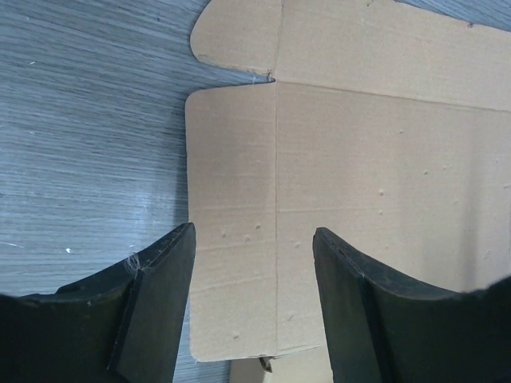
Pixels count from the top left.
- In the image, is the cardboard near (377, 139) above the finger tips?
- yes
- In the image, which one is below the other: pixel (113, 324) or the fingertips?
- pixel (113, 324)
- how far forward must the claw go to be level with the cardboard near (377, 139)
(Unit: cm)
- 10.0 centimetres
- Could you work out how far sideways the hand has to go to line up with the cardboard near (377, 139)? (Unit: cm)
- right by 9.3 centimetres
